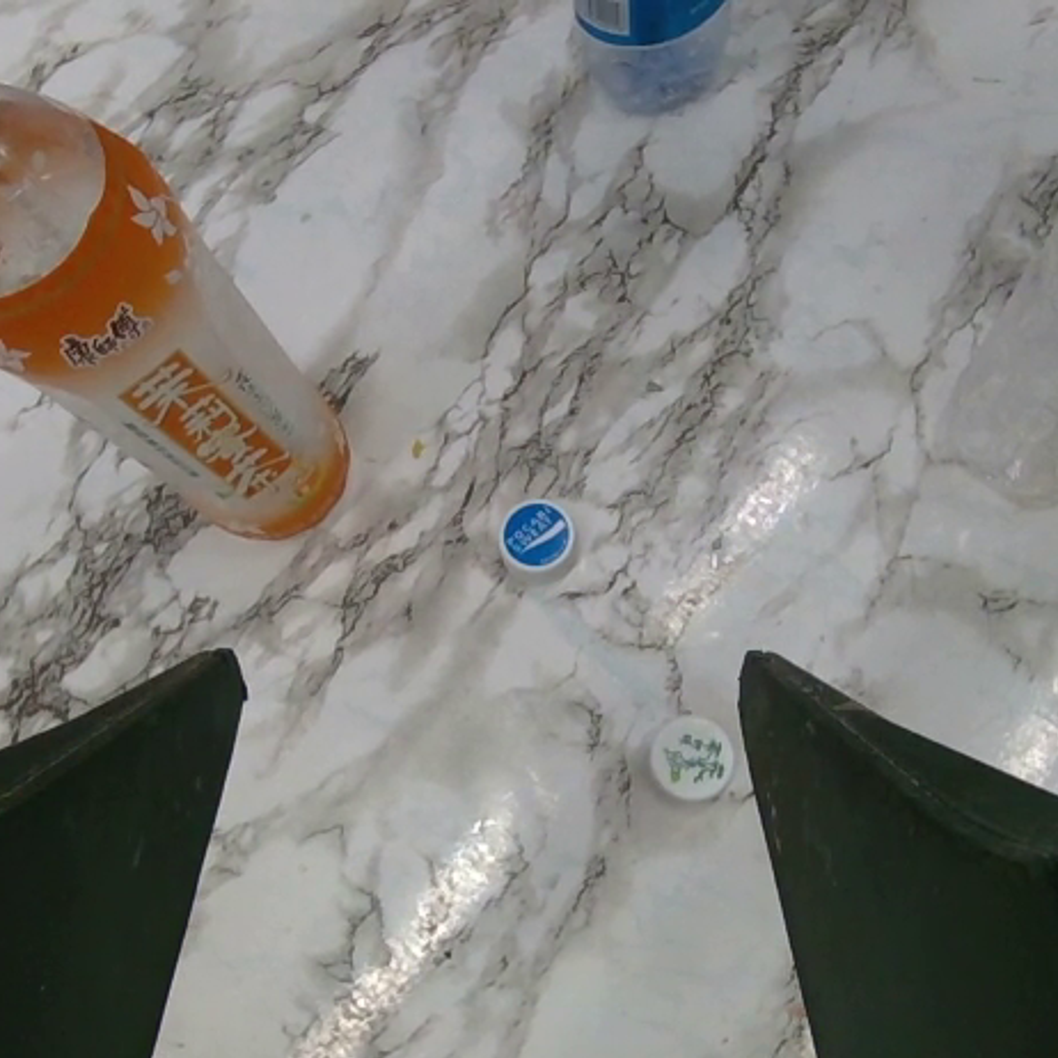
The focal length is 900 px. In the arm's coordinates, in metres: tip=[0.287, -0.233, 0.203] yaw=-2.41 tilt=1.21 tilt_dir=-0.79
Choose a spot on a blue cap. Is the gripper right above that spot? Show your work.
Blue cap: pixel (541, 537)
Going straight down, the gripper lands at: (573, 779)
Offset right in the image ≈ -0.008 m
Offset up in the image ≈ 0.087 m
Image right, in the arm's axes = (cos(yaw), sin(yaw)) = (cos(-2.41), sin(-2.41)) = (-0.744, -0.668)
Image up, in the arm's axes = (-sin(yaw), cos(yaw)) = (0.668, -0.744)
Move = offset right × image right + offset up × image up = -0.008 × (-0.744, -0.668) + 0.087 × (0.668, -0.744) = (0.064, -0.059) m
Goal = tip + move = (0.287, -0.233) + (0.064, -0.059) = (0.351, -0.292) m
Length of the move = √(0.064² + (-0.059)²) = 0.087 m
Lined up (within 0.02 m)? 0.087 ≥ 0.02, so no
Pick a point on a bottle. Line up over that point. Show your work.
Bottle: pixel (46, 246)
Going straight down, the gripper lands at: (573, 779)
Offset right in the image ≈ -0.099 m
Offset up in the image ≈ 0.099 m
Image right, in the arm's axes = (cos(yaw), sin(yaw)) = (cos(-2.41), sin(-2.41)) = (-0.744, -0.668)
Image up, in the arm's axes = (-sin(yaw), cos(yaw)) = (0.668, -0.744)
Move = offset right × image right + offset up × image up = -0.099 × (-0.744, -0.668) + 0.099 × (0.668, -0.744) = (0.140, -0.008) m
Goal = tip + move = (0.287, -0.233) + (0.140, -0.008) = (0.427, -0.241) m
Length of the move = √(0.140² + (-0.008)²) = 0.140 m
Already lined up (within 0.02 m)? 0.140 ≥ 0.02, so no
